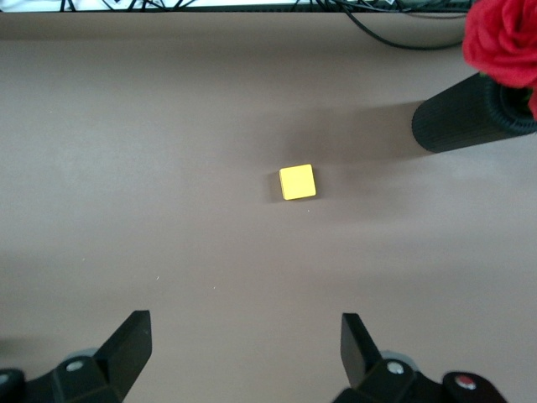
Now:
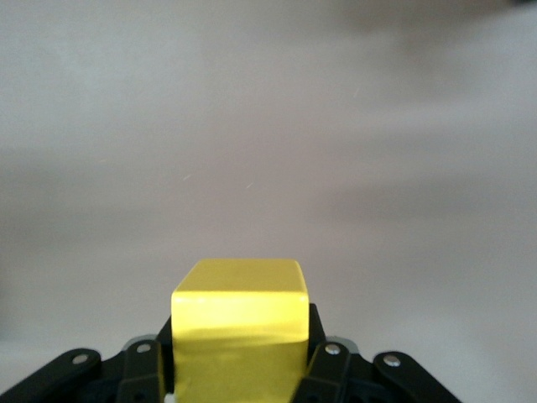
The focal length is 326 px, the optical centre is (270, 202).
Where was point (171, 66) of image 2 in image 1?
[156, 181]
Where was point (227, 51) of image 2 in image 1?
[204, 171]
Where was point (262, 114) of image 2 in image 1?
[230, 222]
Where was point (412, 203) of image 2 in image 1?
[365, 302]
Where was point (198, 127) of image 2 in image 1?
[175, 231]
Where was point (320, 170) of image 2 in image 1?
[280, 271]
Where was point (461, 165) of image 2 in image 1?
[404, 268]
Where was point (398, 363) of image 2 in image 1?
on the gripper
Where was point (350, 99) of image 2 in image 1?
[304, 211]
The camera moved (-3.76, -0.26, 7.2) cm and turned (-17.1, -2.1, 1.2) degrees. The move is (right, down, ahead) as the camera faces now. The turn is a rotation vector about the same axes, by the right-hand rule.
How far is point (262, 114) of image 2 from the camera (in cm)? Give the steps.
Same point in image 1: (230, 222)
Lens distortion: small
With the camera's turn undone = (230, 222) rotated by (17.1, 2.1, -1.2) degrees = (241, 124)
Disparity in x = 241 − 262 = -21 px
Pixels from centre = 241 − 270 = -29 px
Depth = (focal length × move right − pixels from centre × move ahead) ÷ disparity = (326 × (-3.76) − (-29) × 7.2) ÷ (-21) = (-1225.76 − (-208.8)) ÷ (-21) = -1016.96 ÷ (-21) = 48.4 cm
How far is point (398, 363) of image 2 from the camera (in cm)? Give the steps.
Same point in image 1: it moves with the camera, so can't triangulate
Depth ≈ 10.4 cm
